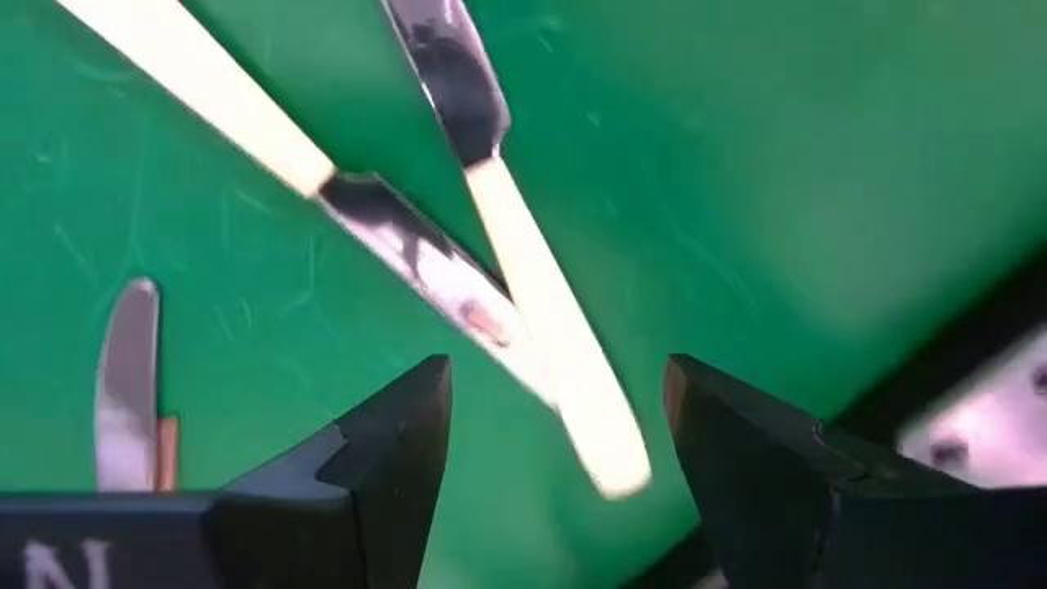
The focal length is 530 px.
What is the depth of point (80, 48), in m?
0.123
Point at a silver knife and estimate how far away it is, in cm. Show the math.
Location: (125, 382)
Endpoints: (97, 384), (154, 385)
Size in the image = sqrt((154 - 97)^2 + (385 - 384)^2) = 57 px
True size: about 1.9 cm
Depth = focal length * true size / size in the image = 530 * 1.9 / 57 = 17.7 cm
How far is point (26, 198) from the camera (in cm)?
14.0
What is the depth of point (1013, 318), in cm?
16.8
